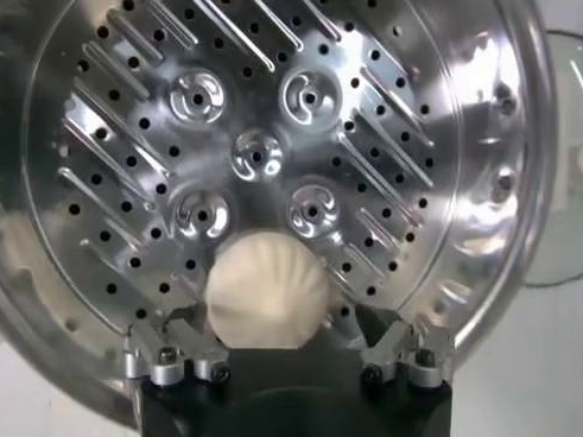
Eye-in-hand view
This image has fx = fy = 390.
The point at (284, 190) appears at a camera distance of 258 millimeters.
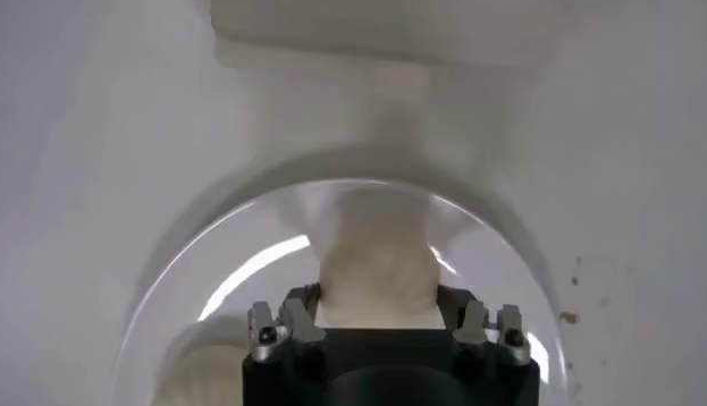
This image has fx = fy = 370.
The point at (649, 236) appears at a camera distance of 293 millimeters.
